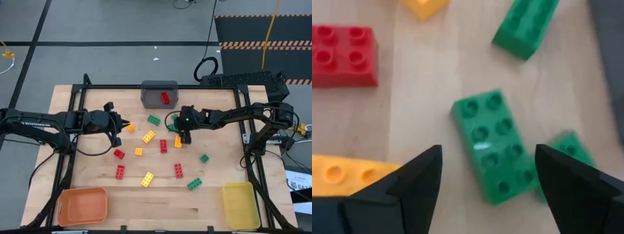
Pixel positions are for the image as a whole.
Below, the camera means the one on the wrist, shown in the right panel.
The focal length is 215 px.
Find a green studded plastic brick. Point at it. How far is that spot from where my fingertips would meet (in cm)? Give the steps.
Where the fingertips would meet: at (488, 153), depth ≈ 10.9 cm
Green studded plastic brick: at (493, 145), depth ≈ 12.3 cm
Forward = object depth − fingertip depth = 12.3 − 10.9 = 1.4 cm
Right of the fingertips ≈ 0.4 cm
Down from the fingertips ≈ -0.2 cm
Straight-line distance = √(forward² + right² + down²) = √(1.4² + 0.4² + (-0.2)²) = 1.5 cm
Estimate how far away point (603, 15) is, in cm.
18.2
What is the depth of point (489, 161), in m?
0.12
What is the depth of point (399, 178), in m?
0.07
